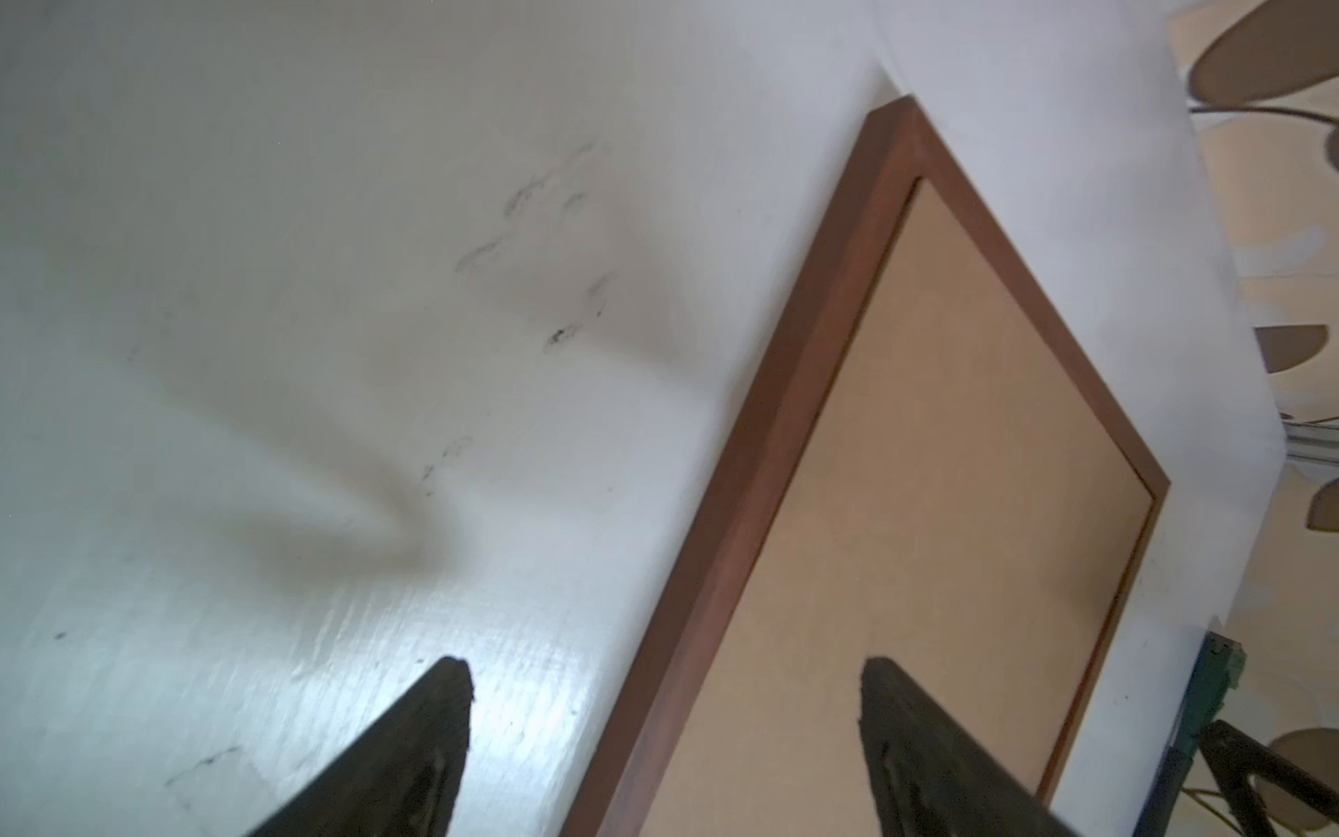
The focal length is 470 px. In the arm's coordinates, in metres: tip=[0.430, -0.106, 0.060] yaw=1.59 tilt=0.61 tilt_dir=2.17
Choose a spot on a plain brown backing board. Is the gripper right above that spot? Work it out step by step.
Plain brown backing board: pixel (943, 472)
Spot straight below the gripper: (584, 591)
Offset right in the picture ≈ 0.147 m
Offset up in the picture ≈ 0.016 m
Picture right, in the arm's axes = (cos(yaw), sin(yaw)) = (cos(1.59), sin(1.59)) = (-0.019, 1.000)
Picture up, in the arm's axes = (-sin(yaw), cos(yaw)) = (-1.000, -0.019)
Move = offset right × picture right + offset up × picture up = 0.147 × (-0.019, 1.000) + 0.016 × (-1.000, -0.019) = (-0.019, 0.147) m
New position = tip + move = (0.430, -0.106) + (-0.019, 0.147) = (0.411, 0.041) m
Length of the move = √((-0.019)² + 0.147²) = 0.148 m
Lined up (within 0.02 m)? 0.148 ≥ 0.02, so no
